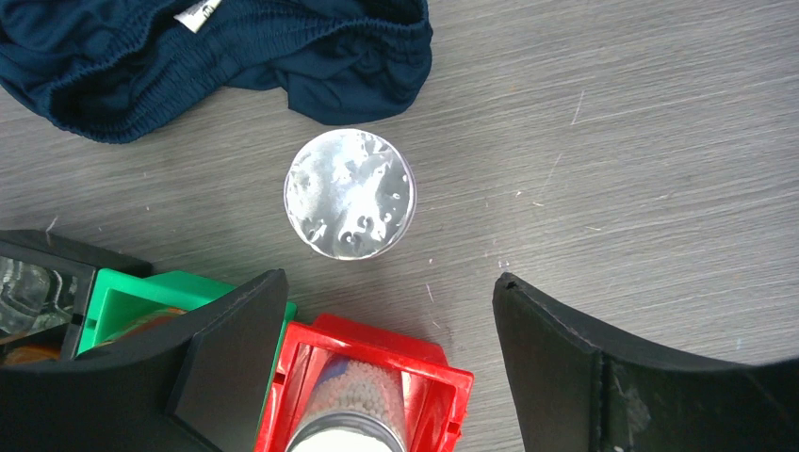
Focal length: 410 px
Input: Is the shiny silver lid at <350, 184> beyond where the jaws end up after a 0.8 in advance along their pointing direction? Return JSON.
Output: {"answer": true}
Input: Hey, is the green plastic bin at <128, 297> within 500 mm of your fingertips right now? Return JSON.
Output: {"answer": true}
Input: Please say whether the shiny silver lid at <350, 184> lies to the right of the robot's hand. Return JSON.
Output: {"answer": false}
